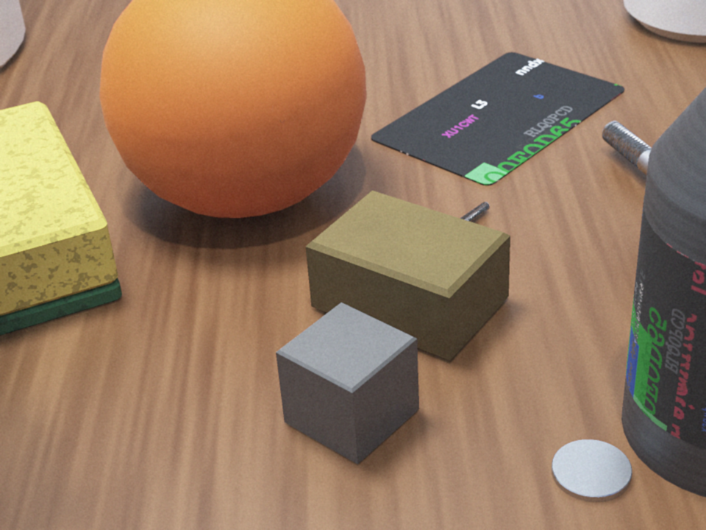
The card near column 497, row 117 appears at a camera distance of 42.6cm.
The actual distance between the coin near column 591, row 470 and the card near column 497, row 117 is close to 17.7cm.
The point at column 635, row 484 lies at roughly 28.0cm from the camera.
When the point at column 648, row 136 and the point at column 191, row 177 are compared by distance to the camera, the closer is the point at column 191, row 177.
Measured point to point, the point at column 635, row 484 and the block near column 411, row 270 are 8.0cm apart.
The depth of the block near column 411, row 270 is 31.4cm.
